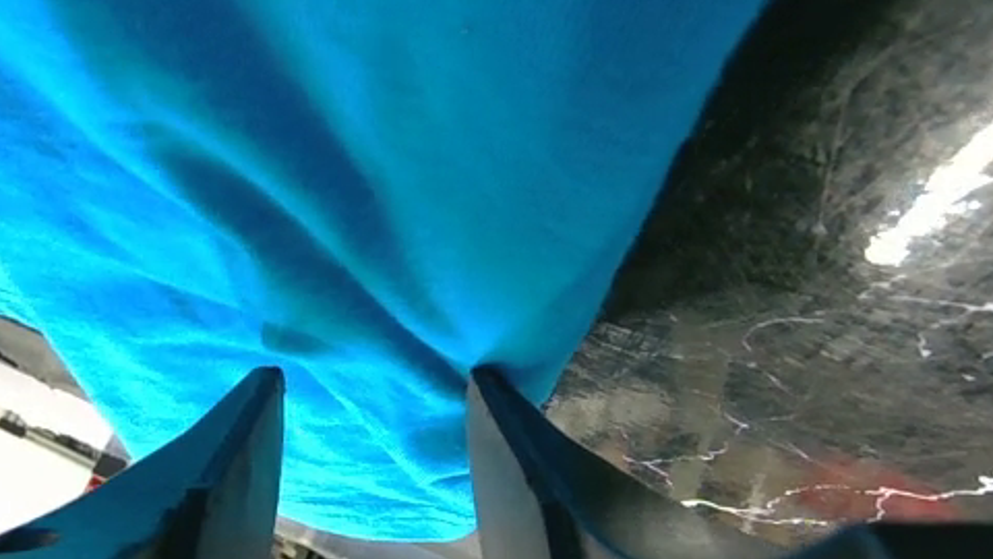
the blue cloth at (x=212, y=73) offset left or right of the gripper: left by 1.6 cm
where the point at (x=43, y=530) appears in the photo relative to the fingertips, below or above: below
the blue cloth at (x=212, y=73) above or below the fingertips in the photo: above
